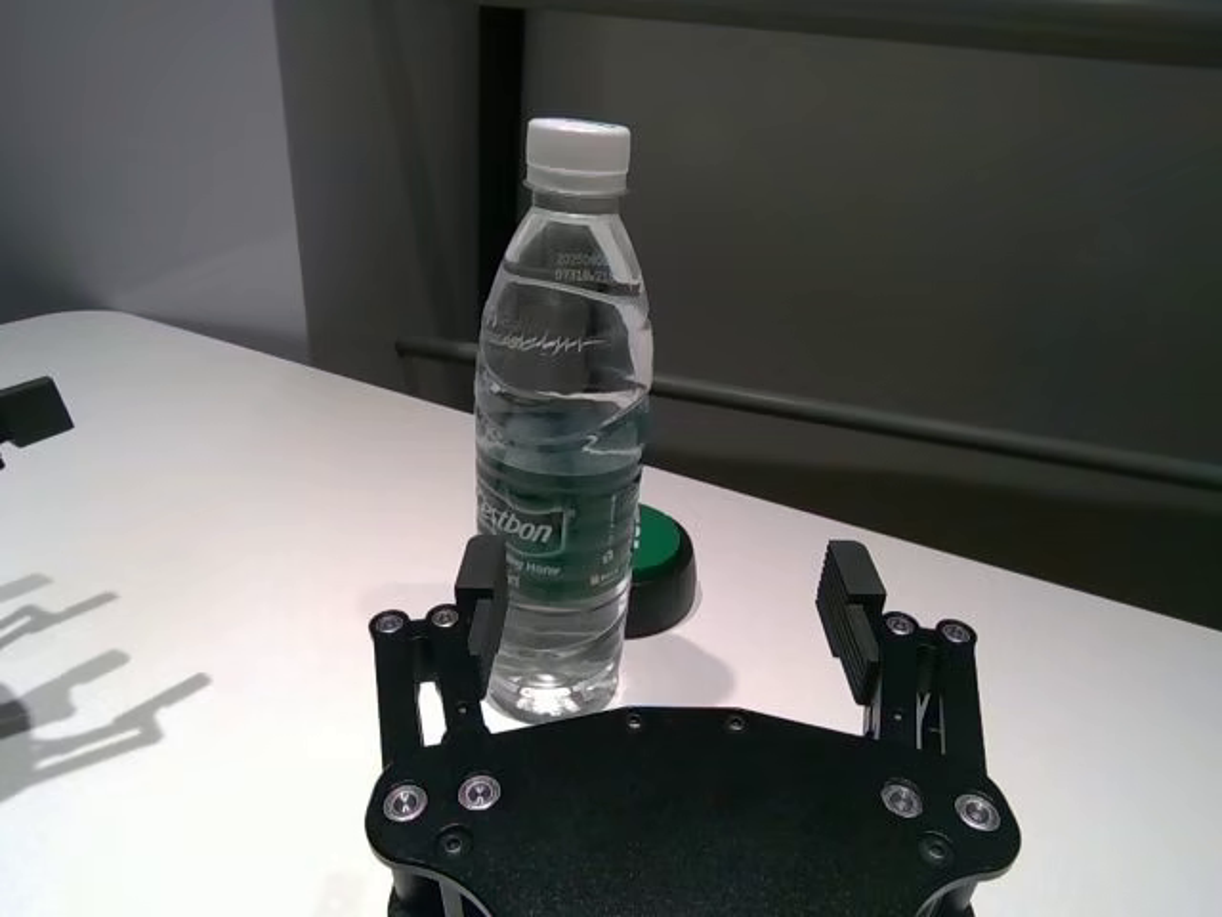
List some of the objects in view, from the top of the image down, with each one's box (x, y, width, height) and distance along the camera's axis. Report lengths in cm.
- clear plastic water bottle: [475, 118, 178, 602], 23.3 cm
- green and black button: [626, 504, 71, 134], 36.0 cm

